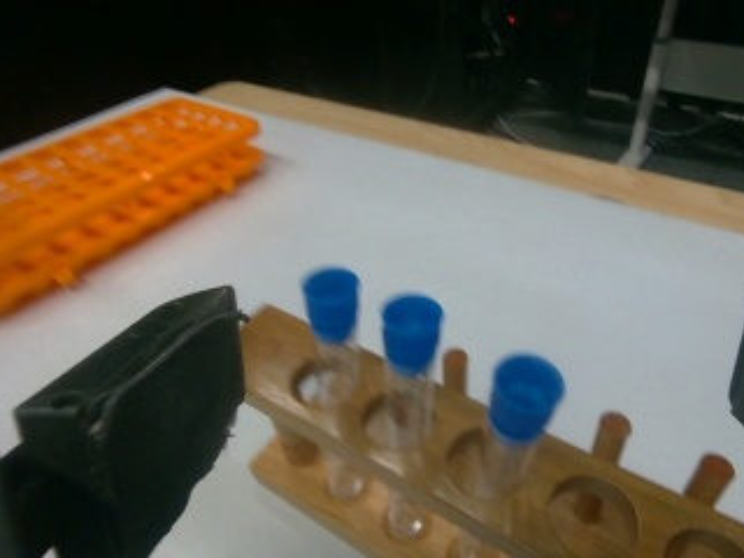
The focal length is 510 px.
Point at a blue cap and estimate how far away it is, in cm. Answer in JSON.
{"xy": [528, 384], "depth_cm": 11.9}
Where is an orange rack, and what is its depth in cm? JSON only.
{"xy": [45, 212], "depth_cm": 33.2}
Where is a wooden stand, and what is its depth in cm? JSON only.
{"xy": [587, 510], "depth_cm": 13.6}
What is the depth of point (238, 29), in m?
1.495
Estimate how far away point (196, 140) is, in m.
0.403
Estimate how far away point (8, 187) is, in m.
0.356
